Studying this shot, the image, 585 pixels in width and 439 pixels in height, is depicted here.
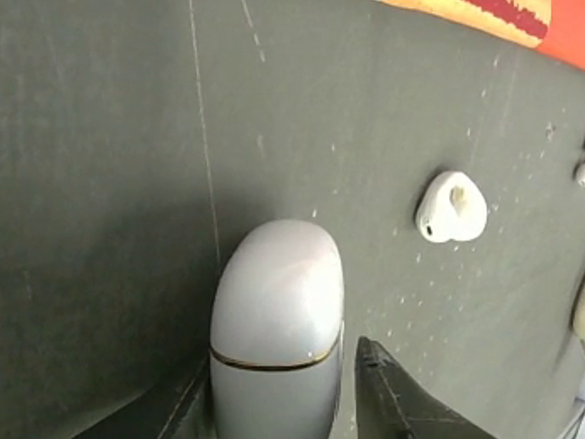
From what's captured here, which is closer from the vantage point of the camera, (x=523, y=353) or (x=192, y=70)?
(x=192, y=70)

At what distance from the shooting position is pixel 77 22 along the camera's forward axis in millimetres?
99

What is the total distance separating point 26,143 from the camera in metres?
0.099

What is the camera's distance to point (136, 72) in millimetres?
111

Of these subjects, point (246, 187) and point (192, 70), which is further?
point (246, 187)

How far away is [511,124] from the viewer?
253mm

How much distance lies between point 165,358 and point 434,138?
0.368 ft

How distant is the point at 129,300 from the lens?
0.125 metres

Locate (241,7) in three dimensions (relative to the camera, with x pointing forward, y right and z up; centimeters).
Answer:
(12.5, -0.9, 3.9)

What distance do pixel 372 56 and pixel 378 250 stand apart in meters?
0.061

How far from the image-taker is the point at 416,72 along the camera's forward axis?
184 mm

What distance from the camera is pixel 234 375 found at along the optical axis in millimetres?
120

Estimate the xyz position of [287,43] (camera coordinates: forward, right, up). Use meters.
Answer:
(0.138, -0.001, 0.036)

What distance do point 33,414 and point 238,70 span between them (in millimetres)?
74

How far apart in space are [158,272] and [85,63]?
43 mm

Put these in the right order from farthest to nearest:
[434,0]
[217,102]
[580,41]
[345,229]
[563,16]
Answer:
1. [580,41]
2. [563,16]
3. [345,229]
4. [434,0]
5. [217,102]

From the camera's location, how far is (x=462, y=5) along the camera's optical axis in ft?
0.556

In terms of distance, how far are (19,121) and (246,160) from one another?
0.052 meters

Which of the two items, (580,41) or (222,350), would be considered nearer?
(222,350)

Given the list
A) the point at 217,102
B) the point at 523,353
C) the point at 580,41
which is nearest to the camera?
the point at 217,102

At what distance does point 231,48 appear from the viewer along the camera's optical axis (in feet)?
0.414

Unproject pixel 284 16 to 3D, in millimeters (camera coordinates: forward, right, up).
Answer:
(135, -2, 40)
